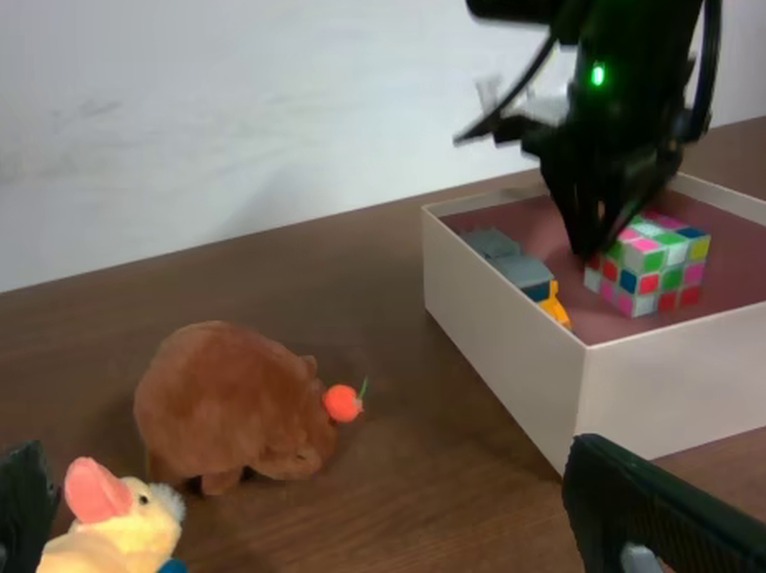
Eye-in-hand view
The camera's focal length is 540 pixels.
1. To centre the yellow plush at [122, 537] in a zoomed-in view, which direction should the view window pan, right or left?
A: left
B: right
A: left
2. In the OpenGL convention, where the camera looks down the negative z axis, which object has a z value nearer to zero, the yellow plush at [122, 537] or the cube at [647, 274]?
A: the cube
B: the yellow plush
B: the yellow plush
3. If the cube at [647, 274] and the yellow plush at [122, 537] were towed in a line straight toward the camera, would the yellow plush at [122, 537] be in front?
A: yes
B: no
A: yes
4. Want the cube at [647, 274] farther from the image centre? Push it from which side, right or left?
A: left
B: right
A: left
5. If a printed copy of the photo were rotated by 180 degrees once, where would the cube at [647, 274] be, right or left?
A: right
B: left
B: left
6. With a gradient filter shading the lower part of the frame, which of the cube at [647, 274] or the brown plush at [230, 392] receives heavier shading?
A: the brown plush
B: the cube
A: the brown plush
